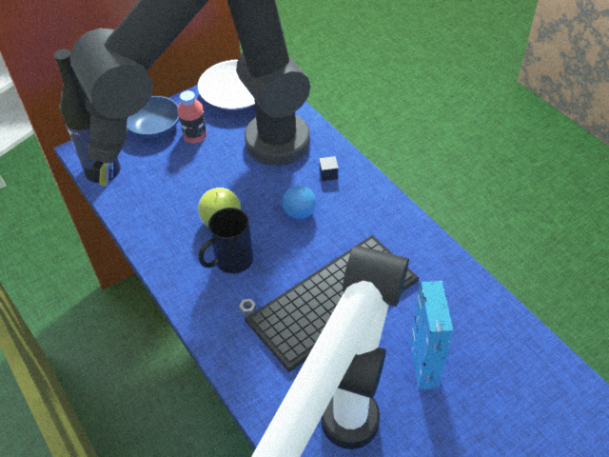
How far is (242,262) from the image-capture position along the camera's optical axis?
1.326 m

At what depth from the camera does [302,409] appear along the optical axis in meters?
0.907

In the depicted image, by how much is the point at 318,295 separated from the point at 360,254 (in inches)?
12.75

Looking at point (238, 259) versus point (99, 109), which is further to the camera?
point (238, 259)

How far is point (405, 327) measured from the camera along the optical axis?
1261 mm

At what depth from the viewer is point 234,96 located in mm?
1662

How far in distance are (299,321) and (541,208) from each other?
134.1 centimetres

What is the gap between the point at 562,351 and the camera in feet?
4.013

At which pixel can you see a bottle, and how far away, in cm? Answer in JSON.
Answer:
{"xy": [191, 118], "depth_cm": 151.8}

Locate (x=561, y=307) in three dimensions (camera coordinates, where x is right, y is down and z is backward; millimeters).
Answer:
(748, 231, -2079)

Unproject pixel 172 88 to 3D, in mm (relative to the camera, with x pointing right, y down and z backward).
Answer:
(-335, -357, -1816)

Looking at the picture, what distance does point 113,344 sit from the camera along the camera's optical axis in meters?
2.041

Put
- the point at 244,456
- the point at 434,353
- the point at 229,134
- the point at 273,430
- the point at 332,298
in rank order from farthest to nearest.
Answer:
the point at 244,456
the point at 229,134
the point at 332,298
the point at 434,353
the point at 273,430

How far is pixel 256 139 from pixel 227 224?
0.858 feet

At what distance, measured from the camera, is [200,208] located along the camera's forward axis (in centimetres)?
137.5

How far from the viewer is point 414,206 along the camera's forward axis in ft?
4.726

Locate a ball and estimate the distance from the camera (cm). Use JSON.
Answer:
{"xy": [299, 202], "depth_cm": 137.7}

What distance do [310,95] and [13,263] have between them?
120.9 centimetres

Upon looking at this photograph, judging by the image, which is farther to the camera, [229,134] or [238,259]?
[229,134]
